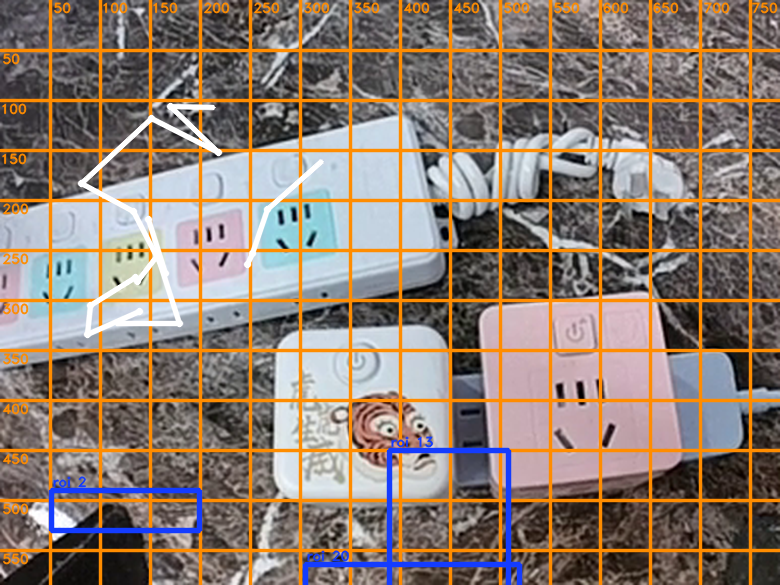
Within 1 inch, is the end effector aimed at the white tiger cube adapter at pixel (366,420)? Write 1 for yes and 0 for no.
0
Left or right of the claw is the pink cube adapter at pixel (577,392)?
Right.
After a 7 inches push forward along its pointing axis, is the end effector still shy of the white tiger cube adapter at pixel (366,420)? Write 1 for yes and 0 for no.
0
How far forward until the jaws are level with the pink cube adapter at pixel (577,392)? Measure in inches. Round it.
~4 inches.
